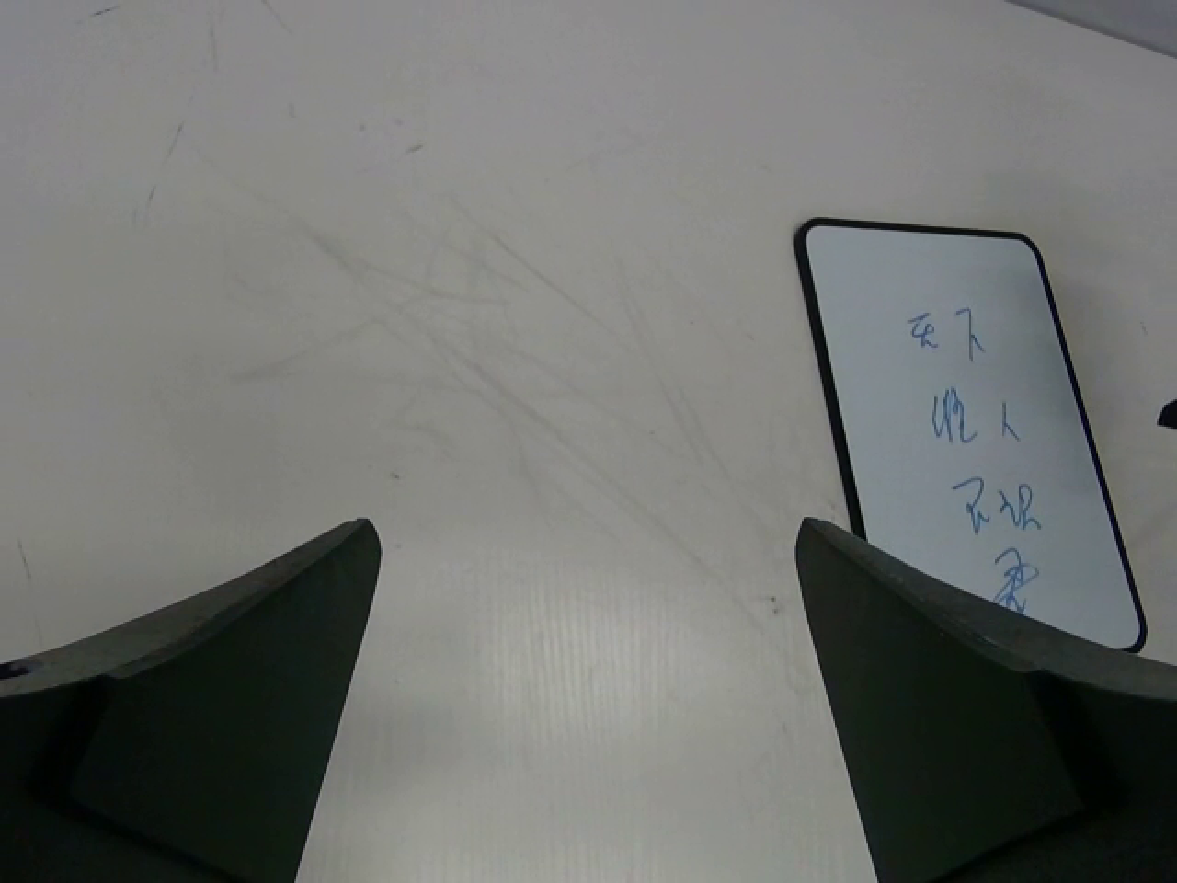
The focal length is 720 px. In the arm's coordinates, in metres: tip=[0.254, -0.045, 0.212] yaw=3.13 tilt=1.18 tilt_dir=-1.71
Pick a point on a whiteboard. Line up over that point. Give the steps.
Whiteboard: at (975, 482)
Spot straight below the gripper: (461, 603)
Error right in the picture ≈ 0.316 m
Error up in the picture ≈ 0.082 m
Picture right, in the arm's axes = (cos(yaw), sin(yaw)) = (cos(3.13), sin(3.13)) = (-1.000, 0.012)
Picture up, in the arm's axes = (-sin(yaw), cos(yaw)) = (-0.012, -1.000)
Move = error right × picture right + error up × picture up = 0.316 × (-1.000, 0.012) + 0.082 × (-0.012, -1.000) = (-0.317, -0.078) m
New position = tip + move = (0.254, -0.045) + (-0.317, -0.078) = (-0.063, -0.123) m
Distance to move = √((-0.317)² + (-0.078)²) = 0.326 m
Lined up to begin with (within 0.02 m)? 0.326 ≥ 0.02, so no
